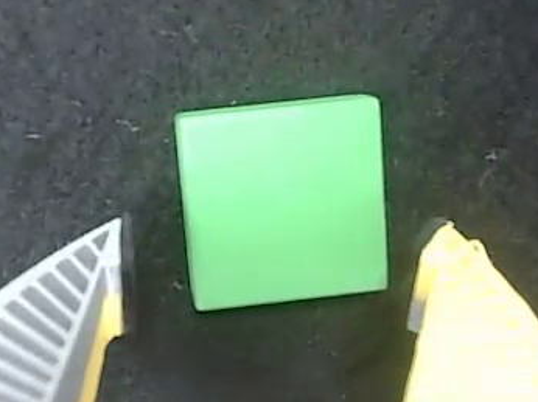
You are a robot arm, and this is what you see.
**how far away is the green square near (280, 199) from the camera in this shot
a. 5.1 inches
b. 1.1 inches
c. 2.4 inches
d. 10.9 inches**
a.

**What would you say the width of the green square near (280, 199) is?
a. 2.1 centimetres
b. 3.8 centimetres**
b.

